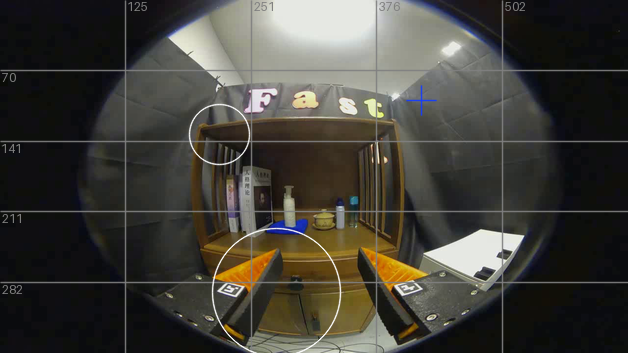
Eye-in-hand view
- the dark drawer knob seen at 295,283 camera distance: 273 mm.
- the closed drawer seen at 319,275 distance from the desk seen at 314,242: 131 mm.
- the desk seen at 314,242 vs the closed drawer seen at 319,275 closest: The closed drawer.
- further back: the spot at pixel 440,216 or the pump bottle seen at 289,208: The spot at pixel 440,216.
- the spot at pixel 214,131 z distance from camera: 371 mm.
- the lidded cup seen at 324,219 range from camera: 574 mm.
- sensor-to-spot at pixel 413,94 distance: 1063 mm.
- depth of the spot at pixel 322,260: 326 mm.
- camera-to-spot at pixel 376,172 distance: 507 mm.
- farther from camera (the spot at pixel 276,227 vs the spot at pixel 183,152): The spot at pixel 183,152.
